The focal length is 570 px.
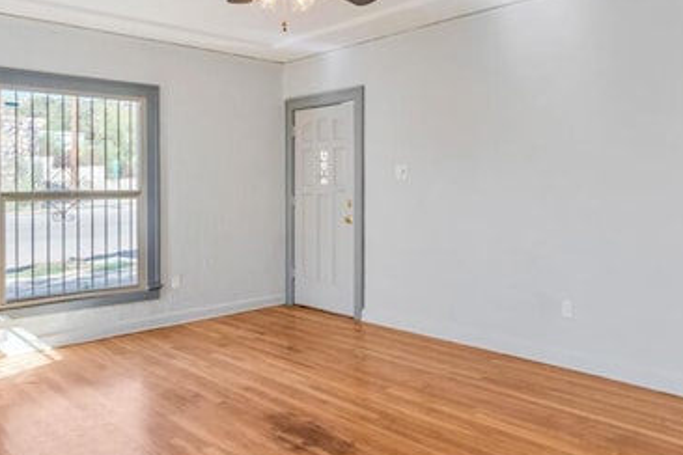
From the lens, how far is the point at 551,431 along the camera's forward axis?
118 inches

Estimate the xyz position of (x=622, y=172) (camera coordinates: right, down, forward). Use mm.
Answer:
(1889, -370, 3668)

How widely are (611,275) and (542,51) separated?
1.69m

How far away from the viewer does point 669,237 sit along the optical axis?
3.46 metres

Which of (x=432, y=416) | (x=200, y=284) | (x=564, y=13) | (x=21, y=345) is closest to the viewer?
(x=432, y=416)

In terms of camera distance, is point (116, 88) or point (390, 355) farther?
point (116, 88)

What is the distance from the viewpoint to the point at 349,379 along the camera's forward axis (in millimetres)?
3920

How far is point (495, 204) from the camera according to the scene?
4.42 m

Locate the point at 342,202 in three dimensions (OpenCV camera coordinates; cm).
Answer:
(3, -26, 581)

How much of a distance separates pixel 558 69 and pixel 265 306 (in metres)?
3.91

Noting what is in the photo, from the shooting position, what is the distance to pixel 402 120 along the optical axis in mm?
5135

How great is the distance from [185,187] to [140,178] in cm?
44

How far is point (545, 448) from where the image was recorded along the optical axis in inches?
110

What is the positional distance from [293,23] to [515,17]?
189 cm

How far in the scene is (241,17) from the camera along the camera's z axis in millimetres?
4777

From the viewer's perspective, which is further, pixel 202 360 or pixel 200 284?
pixel 200 284

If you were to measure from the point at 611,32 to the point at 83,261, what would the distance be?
4705 millimetres

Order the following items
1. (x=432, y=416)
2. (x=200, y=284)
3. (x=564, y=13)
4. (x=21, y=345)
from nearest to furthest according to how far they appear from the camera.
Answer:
(x=432, y=416), (x=564, y=13), (x=21, y=345), (x=200, y=284)

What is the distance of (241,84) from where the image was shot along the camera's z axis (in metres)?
6.08

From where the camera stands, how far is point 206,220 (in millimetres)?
5868

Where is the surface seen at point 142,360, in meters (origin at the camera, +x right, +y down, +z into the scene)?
(-1.52, 1.03, 4.52)

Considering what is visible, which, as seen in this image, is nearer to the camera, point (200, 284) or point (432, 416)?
point (432, 416)

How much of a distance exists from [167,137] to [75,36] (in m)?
1.12
